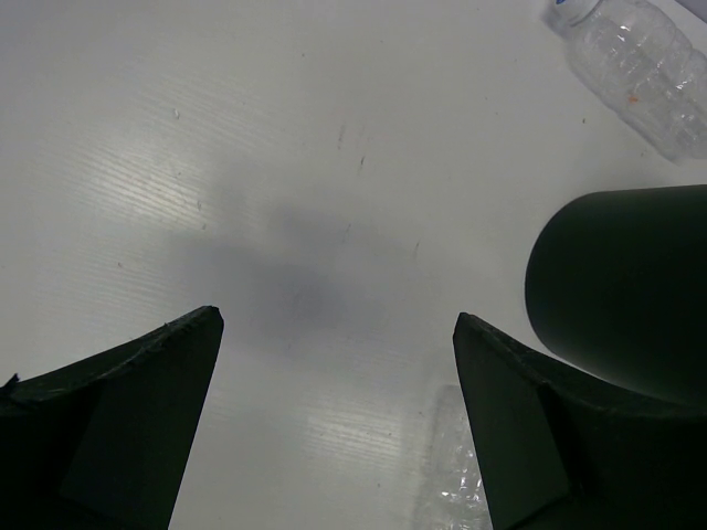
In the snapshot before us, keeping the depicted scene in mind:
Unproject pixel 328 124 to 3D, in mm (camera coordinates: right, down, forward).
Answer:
(-19, -113, 337)

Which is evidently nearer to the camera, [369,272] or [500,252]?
[369,272]

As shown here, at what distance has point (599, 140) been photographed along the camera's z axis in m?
0.415

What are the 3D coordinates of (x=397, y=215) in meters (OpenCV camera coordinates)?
(0.036, -0.045, 0.364)

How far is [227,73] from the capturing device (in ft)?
1.022

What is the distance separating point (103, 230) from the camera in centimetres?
30.2

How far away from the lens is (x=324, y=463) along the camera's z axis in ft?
1.234

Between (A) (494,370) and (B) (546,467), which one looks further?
(A) (494,370)

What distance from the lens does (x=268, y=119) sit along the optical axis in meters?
0.324

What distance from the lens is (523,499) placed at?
0.090m

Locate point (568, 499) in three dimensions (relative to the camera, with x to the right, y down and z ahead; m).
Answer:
(0.036, 0.039, 0.072)

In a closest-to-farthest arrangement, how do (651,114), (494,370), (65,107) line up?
(494,370) → (65,107) → (651,114)

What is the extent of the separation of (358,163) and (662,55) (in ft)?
0.930

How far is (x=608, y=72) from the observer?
1.293 ft

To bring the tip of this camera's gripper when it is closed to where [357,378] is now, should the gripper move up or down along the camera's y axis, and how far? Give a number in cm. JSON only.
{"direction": "down", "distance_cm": 7.7}

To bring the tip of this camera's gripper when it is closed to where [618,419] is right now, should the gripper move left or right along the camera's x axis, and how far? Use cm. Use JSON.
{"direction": "right", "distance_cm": 4.2}

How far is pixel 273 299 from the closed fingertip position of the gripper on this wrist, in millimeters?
203

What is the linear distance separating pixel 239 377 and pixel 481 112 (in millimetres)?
301

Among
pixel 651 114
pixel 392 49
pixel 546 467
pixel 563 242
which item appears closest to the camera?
pixel 546 467

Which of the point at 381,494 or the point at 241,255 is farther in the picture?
the point at 381,494

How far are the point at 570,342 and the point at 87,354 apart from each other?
38.6cm

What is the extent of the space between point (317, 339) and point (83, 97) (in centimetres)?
24.1

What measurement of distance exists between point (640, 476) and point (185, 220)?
0.313m

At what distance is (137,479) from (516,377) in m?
0.085

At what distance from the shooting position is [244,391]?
1.139 feet

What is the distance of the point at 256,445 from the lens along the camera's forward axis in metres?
0.356

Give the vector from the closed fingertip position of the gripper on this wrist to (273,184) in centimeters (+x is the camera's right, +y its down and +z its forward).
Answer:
(-5.5, -8.1, 18.2)
